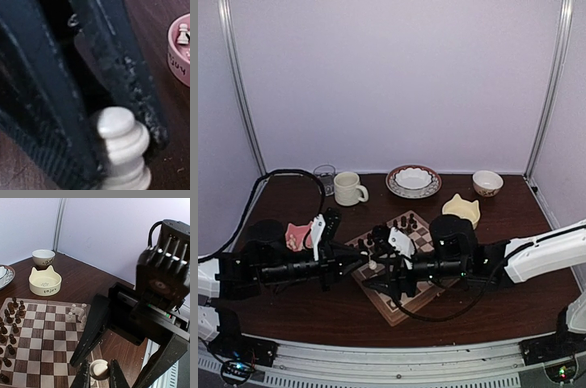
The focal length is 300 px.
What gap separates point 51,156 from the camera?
2.69 inches

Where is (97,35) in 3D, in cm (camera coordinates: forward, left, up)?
(7.3, -0.1, 1.4)

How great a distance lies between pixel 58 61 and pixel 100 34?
15mm

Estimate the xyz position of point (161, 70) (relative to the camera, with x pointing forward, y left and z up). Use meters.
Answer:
(0.391, -0.087, 0.031)

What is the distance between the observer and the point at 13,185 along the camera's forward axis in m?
0.295

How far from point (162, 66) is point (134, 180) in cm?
34.1

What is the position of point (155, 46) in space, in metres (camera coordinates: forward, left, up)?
(0.422, -0.087, 0.068)

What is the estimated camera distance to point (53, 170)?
0.070m

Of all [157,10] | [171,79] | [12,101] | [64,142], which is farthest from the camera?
[157,10]

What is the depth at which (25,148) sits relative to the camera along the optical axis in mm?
77

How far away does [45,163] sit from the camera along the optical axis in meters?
0.071

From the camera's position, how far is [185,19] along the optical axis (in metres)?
0.404

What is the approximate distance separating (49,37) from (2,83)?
0.112 feet

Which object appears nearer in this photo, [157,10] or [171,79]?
[171,79]

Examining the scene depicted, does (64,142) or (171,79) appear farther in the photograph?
(171,79)

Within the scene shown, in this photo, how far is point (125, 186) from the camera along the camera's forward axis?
0.068m

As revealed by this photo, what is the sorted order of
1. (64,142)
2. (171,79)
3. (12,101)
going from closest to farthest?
1. (64,142)
2. (12,101)
3. (171,79)

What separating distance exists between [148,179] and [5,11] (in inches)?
2.02

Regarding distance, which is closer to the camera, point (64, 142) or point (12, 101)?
point (64, 142)

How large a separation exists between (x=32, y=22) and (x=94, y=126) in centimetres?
2.6

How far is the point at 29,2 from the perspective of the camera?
0.064 metres

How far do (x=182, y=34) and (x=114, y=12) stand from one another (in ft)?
1.149

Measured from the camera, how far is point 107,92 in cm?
7.8
